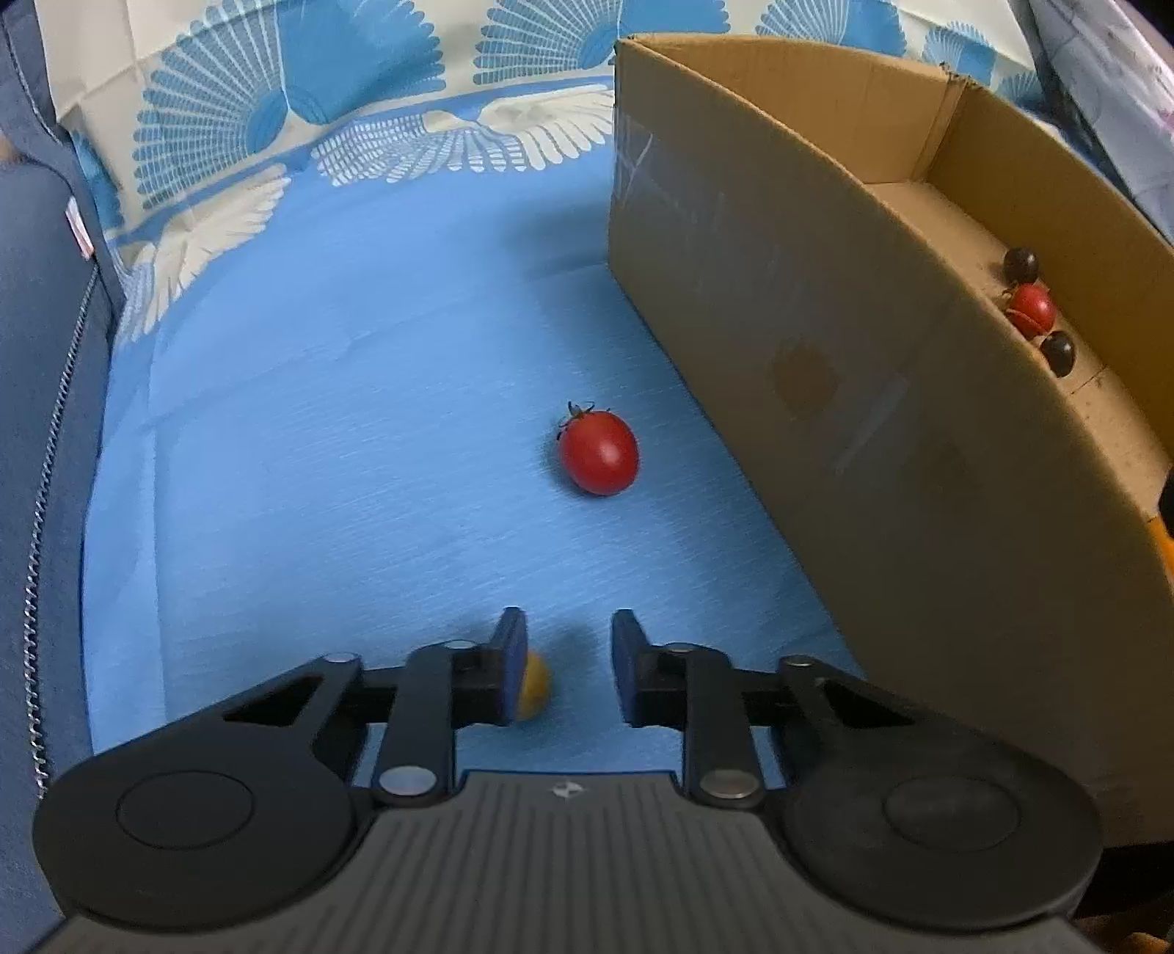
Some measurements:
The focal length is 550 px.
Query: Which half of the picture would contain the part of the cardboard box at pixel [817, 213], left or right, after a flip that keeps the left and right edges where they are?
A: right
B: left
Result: A
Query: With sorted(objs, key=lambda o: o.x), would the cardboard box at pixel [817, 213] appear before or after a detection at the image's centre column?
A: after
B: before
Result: A
